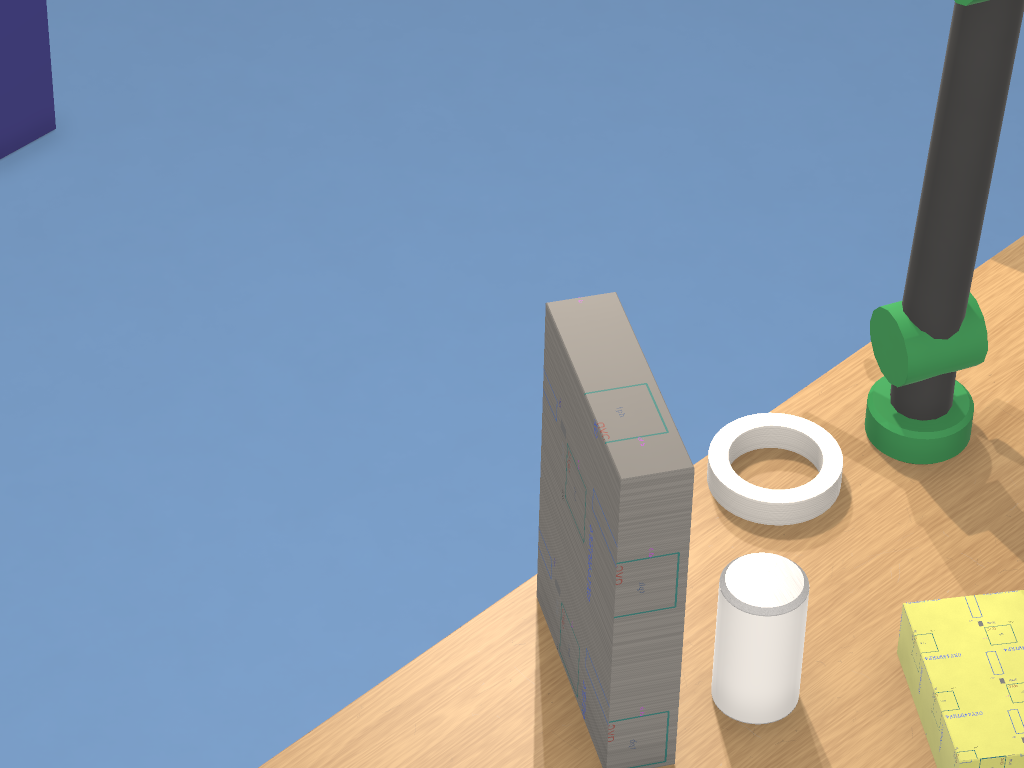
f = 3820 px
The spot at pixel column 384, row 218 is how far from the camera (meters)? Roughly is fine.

4.7m.

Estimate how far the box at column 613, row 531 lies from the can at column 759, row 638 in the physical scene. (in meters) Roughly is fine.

I'd say 0.2m.

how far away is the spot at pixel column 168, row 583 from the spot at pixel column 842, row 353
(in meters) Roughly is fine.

~0.9m

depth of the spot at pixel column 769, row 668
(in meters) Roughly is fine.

It's roughly 2.8m from the lens.

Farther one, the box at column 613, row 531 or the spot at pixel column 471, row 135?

I'd go with the spot at pixel column 471, row 135.

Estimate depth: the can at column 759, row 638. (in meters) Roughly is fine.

It's about 2.8m away.

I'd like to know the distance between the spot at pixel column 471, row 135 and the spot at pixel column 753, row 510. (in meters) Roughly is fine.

About 1.9m, straight-line.

